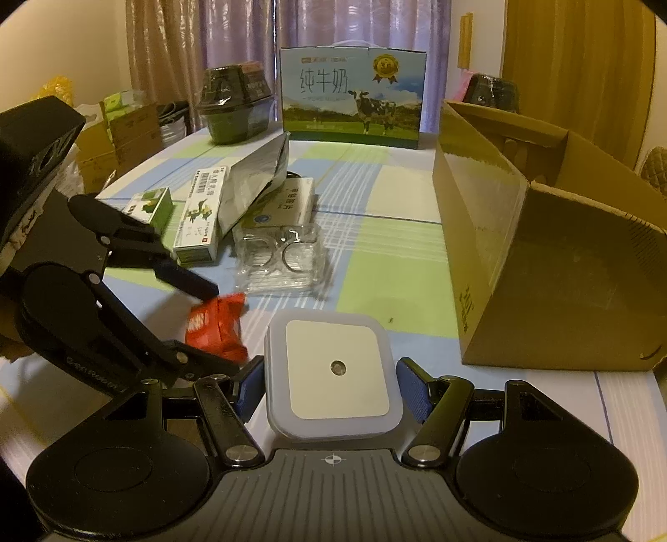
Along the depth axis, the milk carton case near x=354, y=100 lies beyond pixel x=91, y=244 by 14.4 inches.
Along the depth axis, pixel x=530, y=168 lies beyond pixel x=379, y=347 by 9.7 inches.
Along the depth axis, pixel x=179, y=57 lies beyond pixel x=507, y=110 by 32.1 inches.
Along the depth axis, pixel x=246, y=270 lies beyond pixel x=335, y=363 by 5.6 inches.
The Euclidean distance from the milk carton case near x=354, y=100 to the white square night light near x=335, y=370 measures 21.4 inches.
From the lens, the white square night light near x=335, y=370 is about 4.8 inches away.
